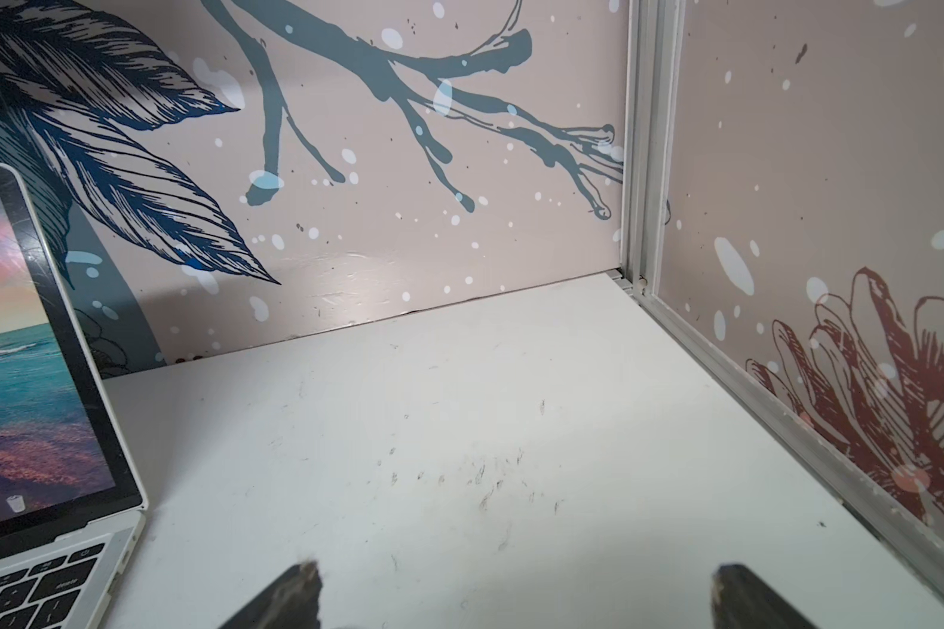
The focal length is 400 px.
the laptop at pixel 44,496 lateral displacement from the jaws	left by 30 centimeters
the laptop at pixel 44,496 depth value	25 centimeters
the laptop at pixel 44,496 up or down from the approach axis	down
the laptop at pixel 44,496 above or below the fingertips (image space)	above
